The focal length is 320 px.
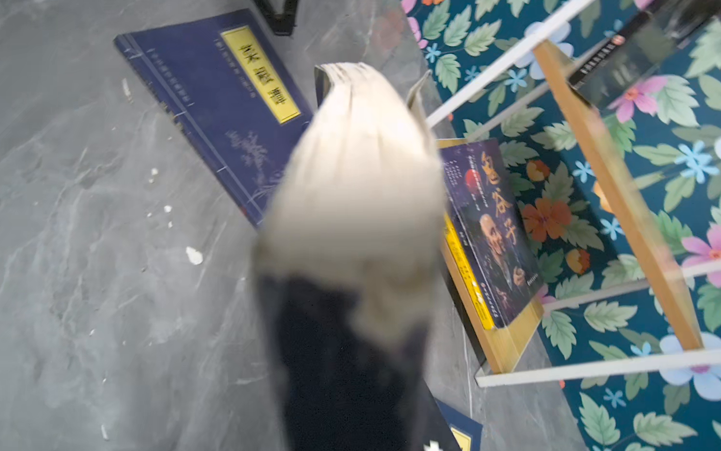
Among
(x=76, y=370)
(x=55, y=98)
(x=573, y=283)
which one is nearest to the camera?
(x=76, y=370)

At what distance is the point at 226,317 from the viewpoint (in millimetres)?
231

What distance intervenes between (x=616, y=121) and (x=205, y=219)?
0.590 meters

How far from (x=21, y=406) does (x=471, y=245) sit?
37.2 cm

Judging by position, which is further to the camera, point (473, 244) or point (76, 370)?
point (473, 244)

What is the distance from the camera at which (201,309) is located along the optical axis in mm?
221

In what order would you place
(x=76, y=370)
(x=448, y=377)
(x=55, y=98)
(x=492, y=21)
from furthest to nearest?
(x=492, y=21)
(x=448, y=377)
(x=55, y=98)
(x=76, y=370)

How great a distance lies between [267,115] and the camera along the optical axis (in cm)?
30.6

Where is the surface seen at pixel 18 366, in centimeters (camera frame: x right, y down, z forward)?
(-16.7, 6.4, 15.9)

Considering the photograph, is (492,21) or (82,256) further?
(492,21)

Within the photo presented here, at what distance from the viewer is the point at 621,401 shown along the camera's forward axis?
0.540 m

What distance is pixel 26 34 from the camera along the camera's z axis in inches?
8.10

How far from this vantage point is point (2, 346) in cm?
15.7

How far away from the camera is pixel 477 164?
0.441 metres

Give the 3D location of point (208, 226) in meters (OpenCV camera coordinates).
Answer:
(-0.114, 0.000, 0.244)

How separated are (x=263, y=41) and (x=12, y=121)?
209 mm

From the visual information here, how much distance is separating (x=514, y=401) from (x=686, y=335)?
0.229 m

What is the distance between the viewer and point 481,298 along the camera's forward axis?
1.254 ft

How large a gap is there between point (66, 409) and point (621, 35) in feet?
1.449

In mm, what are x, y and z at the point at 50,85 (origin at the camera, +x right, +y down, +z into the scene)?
(-200, -84, 205)

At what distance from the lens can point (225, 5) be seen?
0.334 meters

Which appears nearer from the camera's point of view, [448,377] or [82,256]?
[82,256]

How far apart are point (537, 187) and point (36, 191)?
25.27 inches
